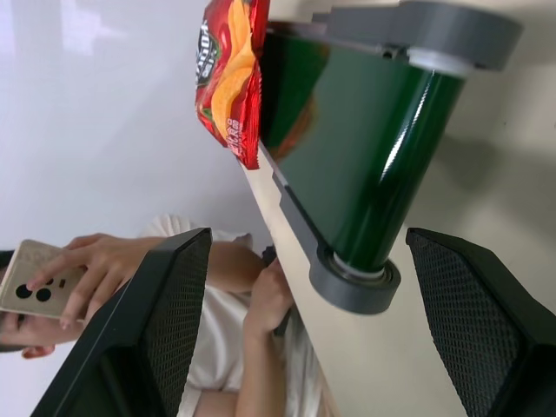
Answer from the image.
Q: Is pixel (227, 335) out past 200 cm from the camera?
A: no
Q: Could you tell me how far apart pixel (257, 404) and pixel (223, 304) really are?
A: 20.9 cm
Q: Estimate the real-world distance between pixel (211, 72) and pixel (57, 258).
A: 24.7 cm
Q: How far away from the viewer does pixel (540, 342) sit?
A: 5.7 cm
